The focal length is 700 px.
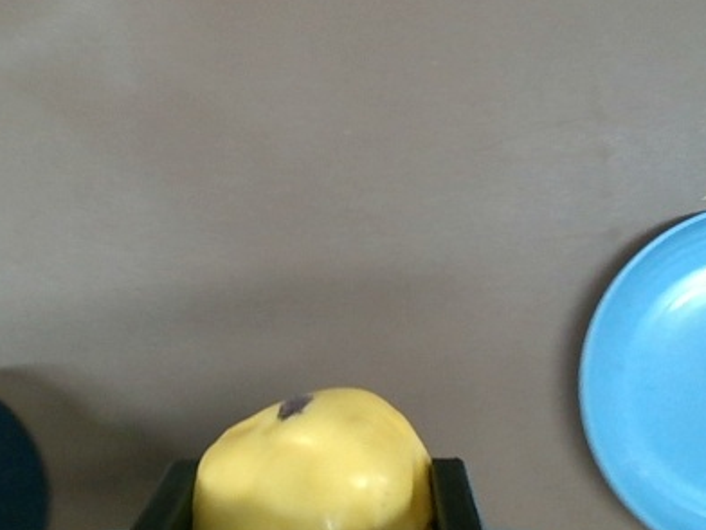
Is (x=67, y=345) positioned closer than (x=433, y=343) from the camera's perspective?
No

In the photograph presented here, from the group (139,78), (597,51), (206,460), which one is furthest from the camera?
(139,78)

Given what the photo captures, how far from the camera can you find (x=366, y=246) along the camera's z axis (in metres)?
0.41

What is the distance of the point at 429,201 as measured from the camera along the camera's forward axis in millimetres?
410

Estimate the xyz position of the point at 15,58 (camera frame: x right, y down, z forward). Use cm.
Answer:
(-21.6, -13.2, 44.0)

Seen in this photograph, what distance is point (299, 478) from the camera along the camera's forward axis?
0.13m

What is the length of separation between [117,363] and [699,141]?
1.217ft

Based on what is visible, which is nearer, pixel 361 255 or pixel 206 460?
pixel 206 460

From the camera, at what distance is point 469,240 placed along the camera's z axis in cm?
40.7

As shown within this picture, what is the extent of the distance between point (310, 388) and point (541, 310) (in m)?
0.14

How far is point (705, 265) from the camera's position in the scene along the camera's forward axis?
15.03 inches

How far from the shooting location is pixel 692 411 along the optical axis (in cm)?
38.6

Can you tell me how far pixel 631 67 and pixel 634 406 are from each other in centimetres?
19.2

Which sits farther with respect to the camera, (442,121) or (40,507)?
(40,507)

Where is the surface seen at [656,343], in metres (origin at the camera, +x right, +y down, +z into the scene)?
(0.169, 0.043, 0.387)

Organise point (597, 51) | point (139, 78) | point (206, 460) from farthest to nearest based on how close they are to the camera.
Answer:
1. point (139, 78)
2. point (597, 51)
3. point (206, 460)

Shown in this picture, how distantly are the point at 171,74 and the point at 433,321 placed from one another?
0.720 ft

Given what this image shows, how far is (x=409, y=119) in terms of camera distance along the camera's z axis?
409mm

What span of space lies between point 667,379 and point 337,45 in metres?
0.27

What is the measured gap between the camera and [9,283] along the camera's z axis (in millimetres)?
446

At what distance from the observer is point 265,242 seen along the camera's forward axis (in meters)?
0.42

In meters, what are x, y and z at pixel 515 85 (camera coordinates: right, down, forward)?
(0.095, -0.104, 0.400)

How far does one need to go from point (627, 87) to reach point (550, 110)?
45 millimetres
